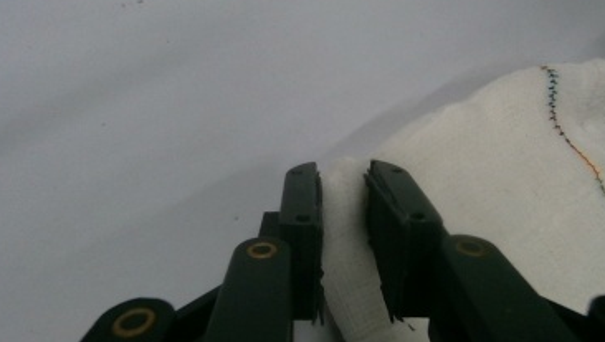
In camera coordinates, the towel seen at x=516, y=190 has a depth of 103 millimeters.
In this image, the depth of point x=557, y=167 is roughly 106 millimeters.
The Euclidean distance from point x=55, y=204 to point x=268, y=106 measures 72 millimeters.
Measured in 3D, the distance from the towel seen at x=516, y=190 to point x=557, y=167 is 16 millimeters.
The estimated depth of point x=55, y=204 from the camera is 105 millimeters.
